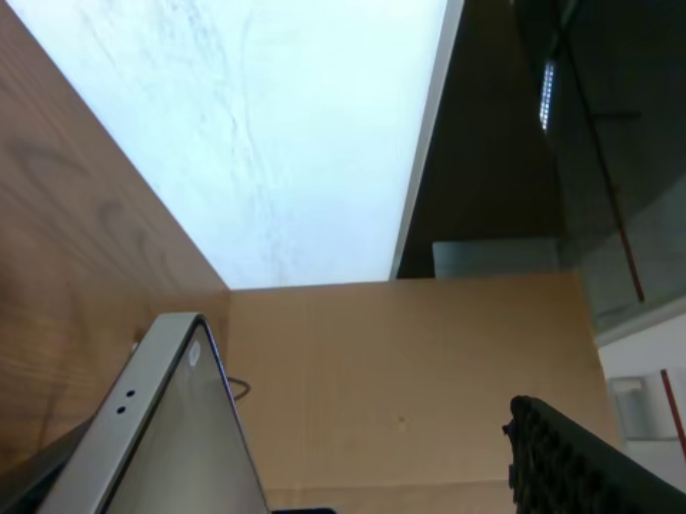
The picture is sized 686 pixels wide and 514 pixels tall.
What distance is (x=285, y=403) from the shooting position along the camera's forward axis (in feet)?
3.11

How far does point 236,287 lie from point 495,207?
1.26 m

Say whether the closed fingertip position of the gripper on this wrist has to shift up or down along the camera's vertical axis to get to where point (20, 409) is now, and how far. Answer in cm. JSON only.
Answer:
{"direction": "down", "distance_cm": 8.7}

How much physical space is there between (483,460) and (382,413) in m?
0.21

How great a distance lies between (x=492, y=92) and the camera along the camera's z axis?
1715 millimetres

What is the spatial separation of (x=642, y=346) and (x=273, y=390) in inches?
66.78

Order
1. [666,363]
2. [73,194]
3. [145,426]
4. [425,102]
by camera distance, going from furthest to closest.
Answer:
[666,363] > [425,102] > [73,194] > [145,426]

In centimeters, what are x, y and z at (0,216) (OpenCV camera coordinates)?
(-25.9, -3.1, 35.2)

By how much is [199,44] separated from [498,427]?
0.82 meters

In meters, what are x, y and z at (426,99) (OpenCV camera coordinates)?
(0.091, -0.171, 0.501)

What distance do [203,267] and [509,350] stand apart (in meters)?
0.62

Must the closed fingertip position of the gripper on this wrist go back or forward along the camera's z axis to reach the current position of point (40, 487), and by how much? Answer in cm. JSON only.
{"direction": "back", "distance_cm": 3.3}

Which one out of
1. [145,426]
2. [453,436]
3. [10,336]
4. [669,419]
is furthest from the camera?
[669,419]

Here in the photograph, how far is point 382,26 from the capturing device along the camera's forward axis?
0.41m

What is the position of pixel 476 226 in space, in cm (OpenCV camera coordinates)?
(57.0, -13.1, 197.1)

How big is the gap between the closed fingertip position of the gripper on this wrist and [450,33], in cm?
41.3

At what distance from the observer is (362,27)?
40.7 cm

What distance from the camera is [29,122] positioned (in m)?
0.39

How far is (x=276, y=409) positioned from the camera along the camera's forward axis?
0.95m

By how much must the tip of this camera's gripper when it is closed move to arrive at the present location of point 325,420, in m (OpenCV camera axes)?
(-0.036, 0.293, 0.833)

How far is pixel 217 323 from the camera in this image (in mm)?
952

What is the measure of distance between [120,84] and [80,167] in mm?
92

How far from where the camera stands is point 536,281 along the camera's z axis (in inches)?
38.75

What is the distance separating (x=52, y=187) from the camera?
1.367ft

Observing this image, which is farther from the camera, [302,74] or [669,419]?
[669,419]

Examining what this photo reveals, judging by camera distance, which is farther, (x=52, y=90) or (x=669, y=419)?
(x=669, y=419)
